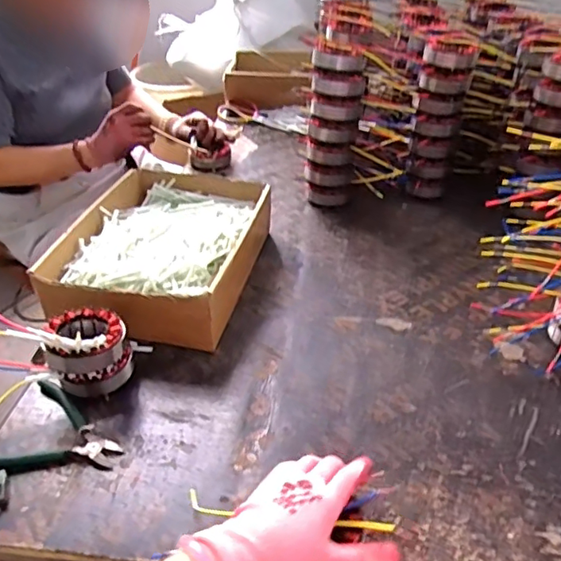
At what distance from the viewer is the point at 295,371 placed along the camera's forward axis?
0.66 meters

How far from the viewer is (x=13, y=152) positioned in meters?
1.06

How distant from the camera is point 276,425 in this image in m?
0.60

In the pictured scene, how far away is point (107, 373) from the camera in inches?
23.92

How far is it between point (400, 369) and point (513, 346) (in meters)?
0.15

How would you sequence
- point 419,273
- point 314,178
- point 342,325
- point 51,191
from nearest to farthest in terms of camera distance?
point 342,325, point 419,273, point 314,178, point 51,191

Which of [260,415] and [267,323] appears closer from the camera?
[260,415]

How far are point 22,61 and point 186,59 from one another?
0.66 m

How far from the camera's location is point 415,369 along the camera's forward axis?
2.157 ft

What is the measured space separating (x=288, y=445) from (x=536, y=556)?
0.811 ft

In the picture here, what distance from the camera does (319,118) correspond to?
35.74 inches

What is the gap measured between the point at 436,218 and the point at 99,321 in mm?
594

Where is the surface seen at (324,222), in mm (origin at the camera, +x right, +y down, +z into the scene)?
(77, -100, 945)

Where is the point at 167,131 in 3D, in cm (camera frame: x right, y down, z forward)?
(-24.5, -32.2, 117.3)

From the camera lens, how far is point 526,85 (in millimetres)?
880

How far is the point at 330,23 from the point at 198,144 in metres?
0.34

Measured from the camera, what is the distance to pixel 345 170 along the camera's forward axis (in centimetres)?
94.1

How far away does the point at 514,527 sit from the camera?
499mm

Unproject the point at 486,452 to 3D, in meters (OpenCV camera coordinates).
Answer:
(0.214, 0.178, 0.562)

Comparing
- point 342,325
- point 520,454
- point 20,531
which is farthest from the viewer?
point 342,325

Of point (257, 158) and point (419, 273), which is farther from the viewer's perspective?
point (257, 158)

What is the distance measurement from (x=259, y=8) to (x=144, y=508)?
1468 mm

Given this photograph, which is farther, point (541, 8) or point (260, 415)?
point (541, 8)
